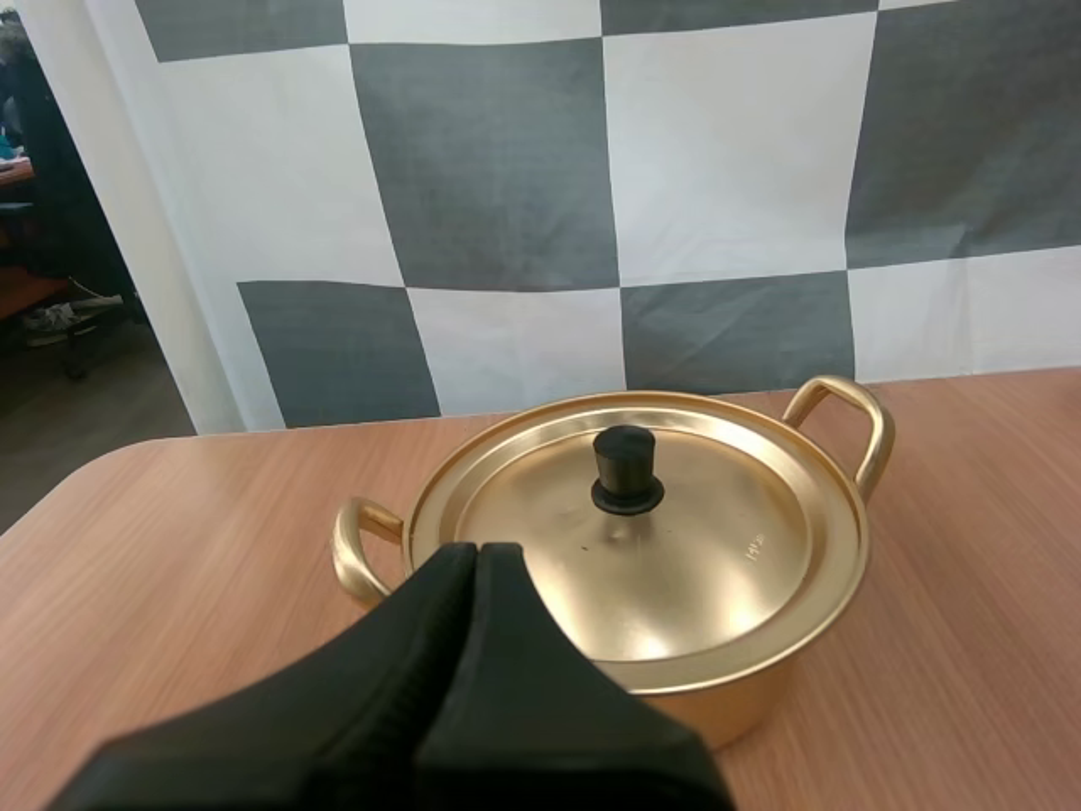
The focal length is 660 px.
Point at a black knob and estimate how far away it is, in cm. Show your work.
Location: (624, 470)
Opposite edges: (628, 424), (628, 514)
Size in the image = 514 - 424 = 90 px
Real size ≈ 3.3 cm
Distance from the camera = focal length · real size / size in the image = 660 · 3.3 / 90 = 24.2 cm
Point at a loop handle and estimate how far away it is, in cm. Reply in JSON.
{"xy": [845, 421], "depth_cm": 41.2}
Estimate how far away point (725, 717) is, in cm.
21.5
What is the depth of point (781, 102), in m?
0.398
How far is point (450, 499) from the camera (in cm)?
26.6
